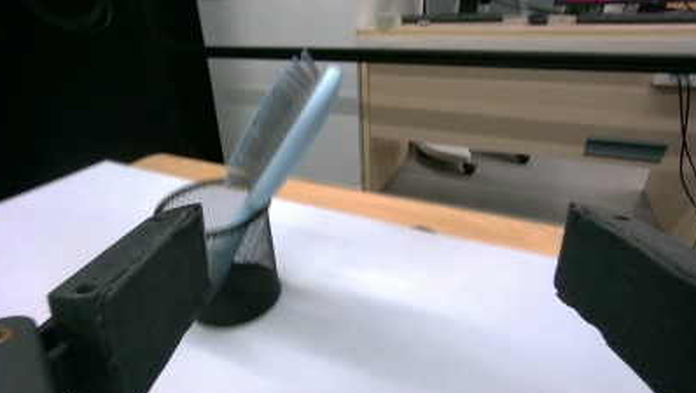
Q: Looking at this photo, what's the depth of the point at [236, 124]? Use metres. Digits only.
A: 1.77
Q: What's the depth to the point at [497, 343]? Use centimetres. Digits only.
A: 29
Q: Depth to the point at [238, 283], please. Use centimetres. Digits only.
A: 30
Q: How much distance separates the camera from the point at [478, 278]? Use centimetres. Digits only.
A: 36
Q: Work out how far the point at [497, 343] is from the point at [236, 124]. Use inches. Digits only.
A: 66
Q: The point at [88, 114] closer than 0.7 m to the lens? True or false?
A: False.
